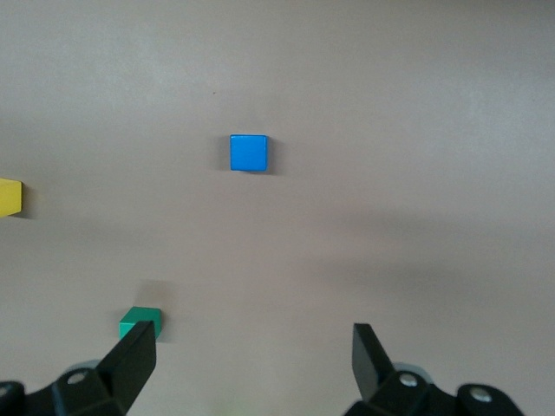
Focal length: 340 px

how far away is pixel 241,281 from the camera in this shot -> 56.7 centimeters.
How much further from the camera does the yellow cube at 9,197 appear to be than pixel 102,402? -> 41.6 centimeters.
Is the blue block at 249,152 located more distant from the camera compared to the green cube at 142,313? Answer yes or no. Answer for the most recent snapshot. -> No.
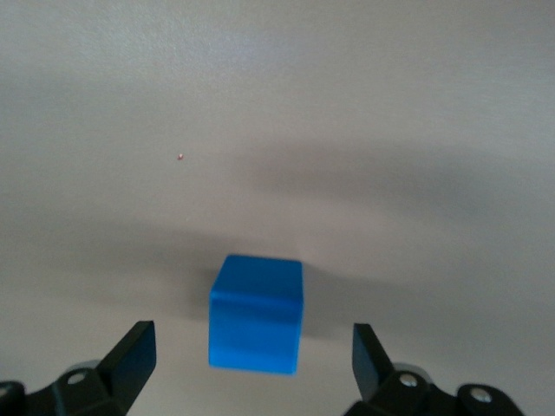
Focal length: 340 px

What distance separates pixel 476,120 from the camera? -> 19.1 centimeters.
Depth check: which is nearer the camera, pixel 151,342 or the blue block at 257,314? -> Pixel 151,342.
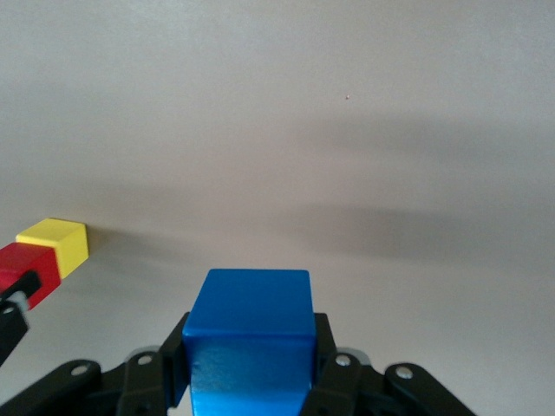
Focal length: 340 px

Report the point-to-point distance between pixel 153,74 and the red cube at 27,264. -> 22.8 centimeters.
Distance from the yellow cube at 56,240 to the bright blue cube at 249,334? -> 34.0 centimeters.
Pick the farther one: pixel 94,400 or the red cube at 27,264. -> The red cube at 27,264.
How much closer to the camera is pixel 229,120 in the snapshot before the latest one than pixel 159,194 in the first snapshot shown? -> 33.8 centimeters.
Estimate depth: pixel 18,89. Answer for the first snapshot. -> 49.7 centimeters.
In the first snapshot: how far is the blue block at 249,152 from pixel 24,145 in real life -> 35.8 centimeters.
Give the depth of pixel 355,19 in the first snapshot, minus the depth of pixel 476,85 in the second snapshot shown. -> 28.8 centimeters.
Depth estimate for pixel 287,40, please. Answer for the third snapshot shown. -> 31.1 centimeters.
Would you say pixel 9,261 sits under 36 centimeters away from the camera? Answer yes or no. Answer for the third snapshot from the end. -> No.
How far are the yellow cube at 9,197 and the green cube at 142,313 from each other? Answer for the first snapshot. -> 27.2 centimeters.
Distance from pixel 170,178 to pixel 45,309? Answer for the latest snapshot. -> 29.0 centimeters.
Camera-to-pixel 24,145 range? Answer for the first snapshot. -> 51.6 centimeters.
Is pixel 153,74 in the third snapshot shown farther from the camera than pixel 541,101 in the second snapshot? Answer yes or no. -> Yes.
